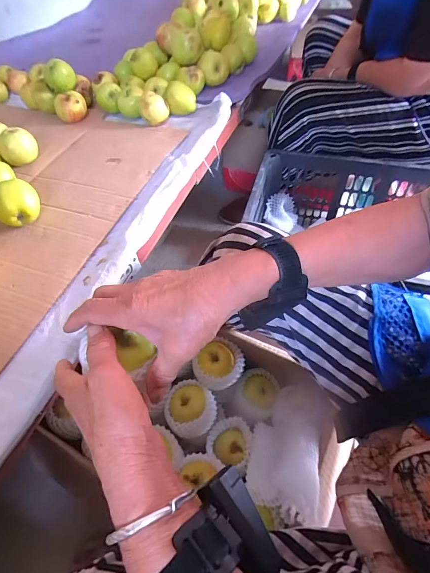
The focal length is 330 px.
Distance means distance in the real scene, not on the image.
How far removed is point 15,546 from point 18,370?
0.43 meters

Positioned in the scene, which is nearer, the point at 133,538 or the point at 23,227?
the point at 133,538

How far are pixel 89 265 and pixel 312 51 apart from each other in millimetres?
919

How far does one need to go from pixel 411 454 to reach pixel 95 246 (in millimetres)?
420

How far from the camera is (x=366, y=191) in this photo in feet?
2.66

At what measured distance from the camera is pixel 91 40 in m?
0.94

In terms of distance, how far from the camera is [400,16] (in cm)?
60.5

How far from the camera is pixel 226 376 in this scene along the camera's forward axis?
1.746ft

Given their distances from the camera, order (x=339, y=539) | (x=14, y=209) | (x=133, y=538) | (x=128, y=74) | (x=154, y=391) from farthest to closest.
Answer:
(x=128, y=74) > (x=14, y=209) > (x=339, y=539) > (x=154, y=391) > (x=133, y=538)

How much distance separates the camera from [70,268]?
43.2 centimetres

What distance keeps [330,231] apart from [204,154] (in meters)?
0.36

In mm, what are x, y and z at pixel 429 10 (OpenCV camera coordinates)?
(379, -488, 571)

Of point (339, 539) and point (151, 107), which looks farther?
point (151, 107)

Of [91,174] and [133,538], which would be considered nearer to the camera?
[133,538]

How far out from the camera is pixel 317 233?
299 mm

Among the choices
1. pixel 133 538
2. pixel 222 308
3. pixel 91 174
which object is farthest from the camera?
pixel 91 174

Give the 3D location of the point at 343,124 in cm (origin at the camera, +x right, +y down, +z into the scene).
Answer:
(27.6, -35.0, 70.0)

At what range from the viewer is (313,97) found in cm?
68.0

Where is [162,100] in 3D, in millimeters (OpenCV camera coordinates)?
(-103, -363, 625)

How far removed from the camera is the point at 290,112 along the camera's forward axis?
2.338 ft

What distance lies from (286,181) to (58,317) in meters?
0.68

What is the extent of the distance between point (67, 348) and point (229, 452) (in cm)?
30.3

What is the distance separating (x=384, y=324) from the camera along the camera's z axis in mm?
363
